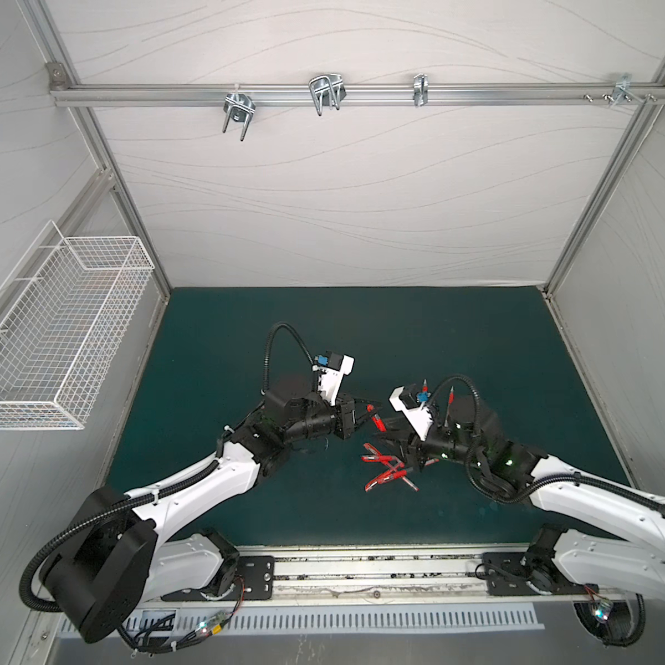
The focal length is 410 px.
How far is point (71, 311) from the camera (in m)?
0.755
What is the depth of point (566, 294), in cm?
122.9
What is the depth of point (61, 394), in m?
0.556
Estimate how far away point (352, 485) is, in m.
0.863
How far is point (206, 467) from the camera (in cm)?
53.5
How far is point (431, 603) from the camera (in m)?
0.732
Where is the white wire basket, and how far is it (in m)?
(36, 356), 0.690 m
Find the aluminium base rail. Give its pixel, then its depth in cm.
(315, 578), 76.3 cm
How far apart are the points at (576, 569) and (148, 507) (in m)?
0.615
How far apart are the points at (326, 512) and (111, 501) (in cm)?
51.0
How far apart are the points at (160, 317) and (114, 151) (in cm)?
47.1
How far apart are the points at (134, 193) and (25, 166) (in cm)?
30.7
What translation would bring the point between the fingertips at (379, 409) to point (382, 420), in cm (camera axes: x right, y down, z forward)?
0.6, 2.2, 0.1
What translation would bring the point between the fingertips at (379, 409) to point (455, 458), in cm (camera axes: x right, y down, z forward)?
11.7, 6.0, -9.8
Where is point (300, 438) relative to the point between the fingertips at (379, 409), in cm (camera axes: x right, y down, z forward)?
-13.9, 3.2, -8.4
